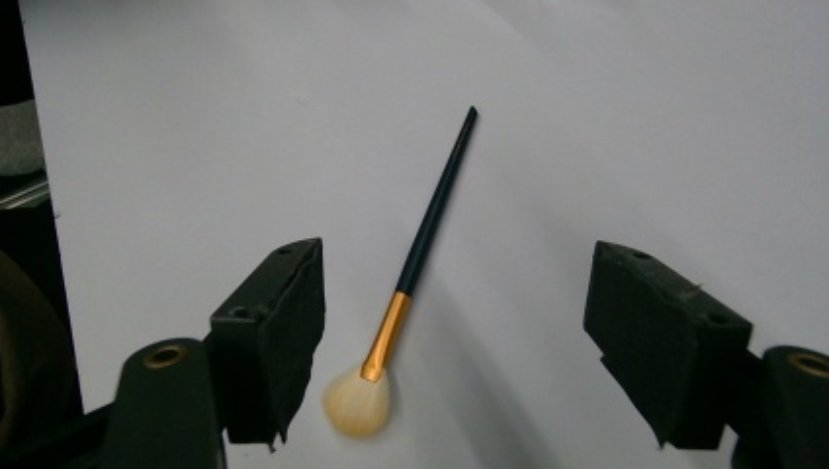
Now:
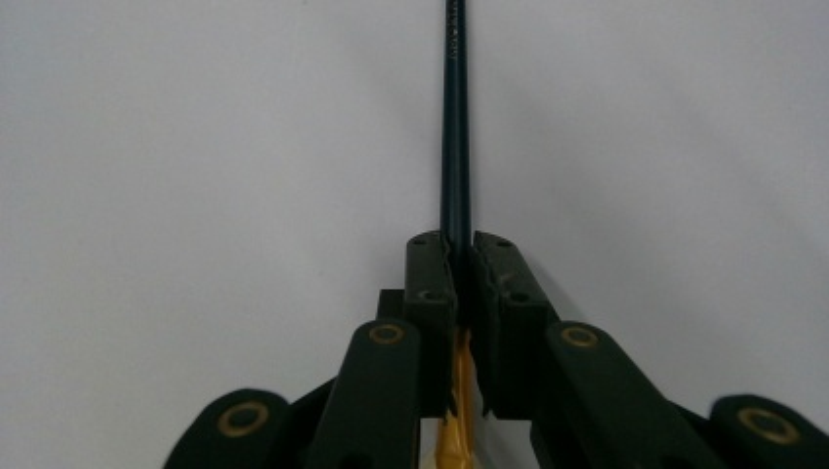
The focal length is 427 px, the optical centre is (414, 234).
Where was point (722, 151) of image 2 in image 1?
[581, 207]
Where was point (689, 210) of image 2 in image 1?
[557, 239]
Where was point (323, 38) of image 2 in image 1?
[352, 141]
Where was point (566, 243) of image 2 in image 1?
[477, 254]
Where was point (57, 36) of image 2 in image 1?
[213, 138]
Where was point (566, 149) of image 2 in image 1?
[483, 202]
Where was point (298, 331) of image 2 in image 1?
hidden
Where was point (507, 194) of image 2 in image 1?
[444, 225]
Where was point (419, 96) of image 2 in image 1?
[401, 172]
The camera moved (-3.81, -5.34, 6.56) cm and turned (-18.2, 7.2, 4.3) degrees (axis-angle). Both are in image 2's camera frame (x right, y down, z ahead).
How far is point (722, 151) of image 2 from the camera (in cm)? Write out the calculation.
Same point in image 1: (581, 207)
Lens distortion: small
Without the rotation = (581, 207) rotated by (18.2, -7.2, -4.3) degrees = (524, 56)
Shift in x = 524 − 722 = -198 px
Pixels from centre = 524 − 414 = 110 px
Depth = (focal length × move right − pixels from centre × move ahead) / shift = (427 × (-3.81) − 110 × 6.56) / (-198) = (-1626.87 − 721.6) / (-198) = -2348.47 / (-198) = 11.9 cm
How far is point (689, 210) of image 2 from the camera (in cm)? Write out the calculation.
Same point in image 1: (557, 239)
Lens distortion: small
Without the rotation = (557, 239) rotated by (18.2, -7.2, -4.3) degrees = (500, 92)
Shift in x = 500 − 689 = -189 px
Pixels from centre = 500 − 414 = 86 px
Depth = (focal length × move right − pixels from centre × move ahead) / shift = (427 × (-3.81) − 86 × 6.56) / (-189) = (-1626.87 − 564.16) / (-189) = -2191.03 / (-189) = 11.6 cm
